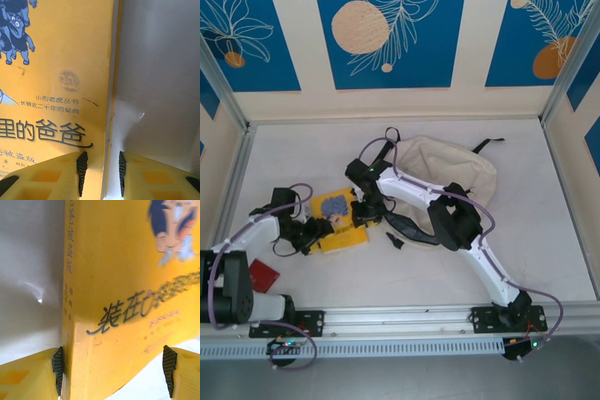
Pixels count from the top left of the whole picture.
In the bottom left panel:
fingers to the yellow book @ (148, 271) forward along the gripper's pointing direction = 1.8 cm
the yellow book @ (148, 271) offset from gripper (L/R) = 1.7 cm to the right
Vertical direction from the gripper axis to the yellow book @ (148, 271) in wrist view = Up
